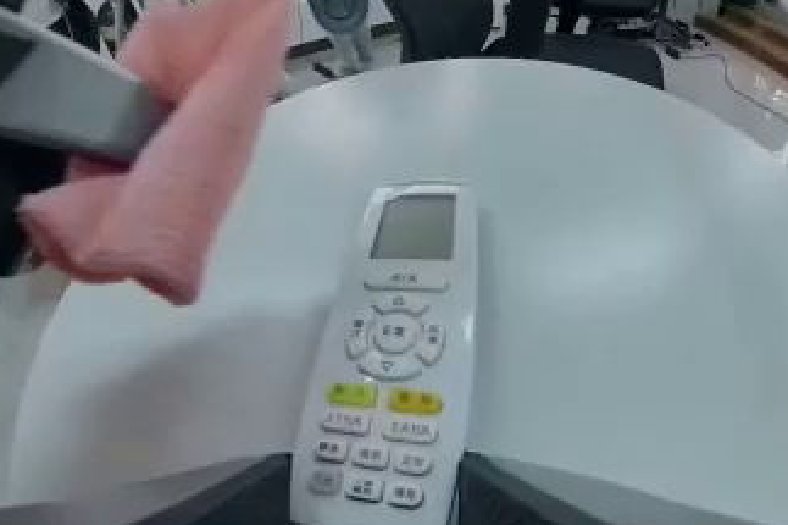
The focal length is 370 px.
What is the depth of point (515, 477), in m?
0.080
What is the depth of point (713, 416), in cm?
9.8
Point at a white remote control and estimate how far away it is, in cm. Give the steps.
Position in the image: (386, 413)
Endpoints: (321, 344), (471, 376)
Span in the image = √((471 − 321)² + (376 − 344)²) = 153 px
Physical span ≈ 4.6 cm
Distance from the camera = focal length × physical span ÷ span in the image = 370 × 4.6 ÷ 153 = 11.1 cm
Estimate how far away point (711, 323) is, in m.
0.117
